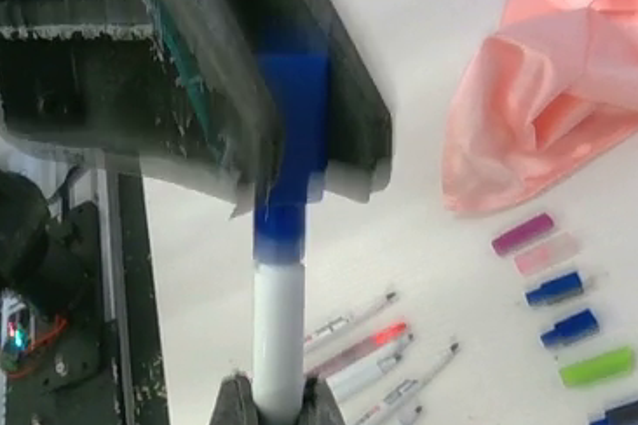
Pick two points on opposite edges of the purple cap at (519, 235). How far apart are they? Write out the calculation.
Physical span ~ 4.2 cm
Endpoints: (494, 249), (551, 219)
Apparent span = sqrt((551 - 494)**2 + (249 - 219)**2) = 64 px
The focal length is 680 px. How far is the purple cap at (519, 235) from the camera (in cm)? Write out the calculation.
Depth = focal length * physical span / apparent span = 680 * 4.2 / 64 = 44.6 cm
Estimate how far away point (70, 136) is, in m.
0.137
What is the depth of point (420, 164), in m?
0.534
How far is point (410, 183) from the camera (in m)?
0.530
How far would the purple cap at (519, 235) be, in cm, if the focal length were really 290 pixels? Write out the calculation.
Depth = focal length * physical span / apparent span = 290 * 4.2 / 64 = 19.0 cm
